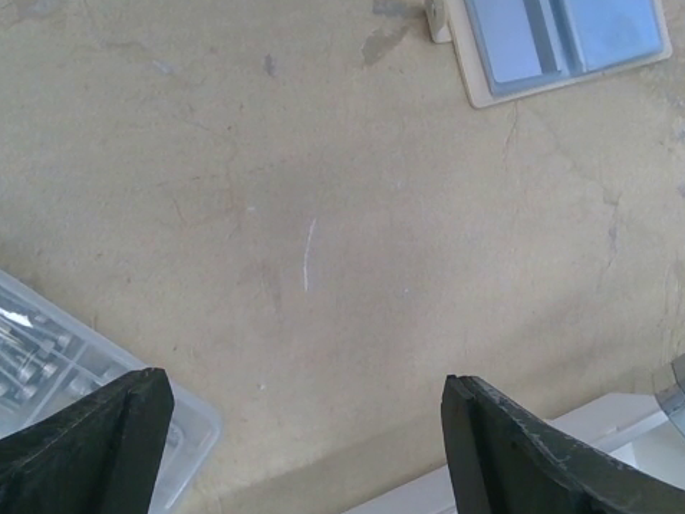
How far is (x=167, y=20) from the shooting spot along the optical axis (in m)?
0.300

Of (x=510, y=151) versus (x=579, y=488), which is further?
(x=510, y=151)

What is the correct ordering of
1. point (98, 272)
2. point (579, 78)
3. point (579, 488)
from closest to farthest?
point (579, 488) < point (98, 272) < point (579, 78)

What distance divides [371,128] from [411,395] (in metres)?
0.147

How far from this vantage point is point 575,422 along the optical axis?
353 mm

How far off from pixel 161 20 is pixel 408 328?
0.654 feet

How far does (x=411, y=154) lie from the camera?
344 millimetres

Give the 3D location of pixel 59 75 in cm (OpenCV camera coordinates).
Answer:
(-12.9, -8.2, 28.1)

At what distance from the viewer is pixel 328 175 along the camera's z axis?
1.068 feet

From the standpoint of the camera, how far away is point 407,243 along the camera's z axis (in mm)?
340

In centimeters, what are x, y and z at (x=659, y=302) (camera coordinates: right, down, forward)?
(20.9, 3.0, 40.5)

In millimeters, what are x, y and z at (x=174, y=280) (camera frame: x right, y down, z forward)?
(-81, 12, 295)

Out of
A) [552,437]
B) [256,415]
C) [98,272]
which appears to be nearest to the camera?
[552,437]

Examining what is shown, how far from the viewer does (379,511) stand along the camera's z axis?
30.0 centimetres

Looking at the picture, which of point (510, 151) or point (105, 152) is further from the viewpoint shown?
point (510, 151)

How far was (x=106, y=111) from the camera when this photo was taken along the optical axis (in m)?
0.288

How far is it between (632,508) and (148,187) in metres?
0.262

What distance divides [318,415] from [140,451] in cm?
19.9

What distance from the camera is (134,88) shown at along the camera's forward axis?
293mm

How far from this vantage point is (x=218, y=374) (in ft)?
0.983

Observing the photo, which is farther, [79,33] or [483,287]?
[483,287]

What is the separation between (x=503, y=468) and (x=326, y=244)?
23.1 cm

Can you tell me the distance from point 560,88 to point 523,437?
33.2 cm
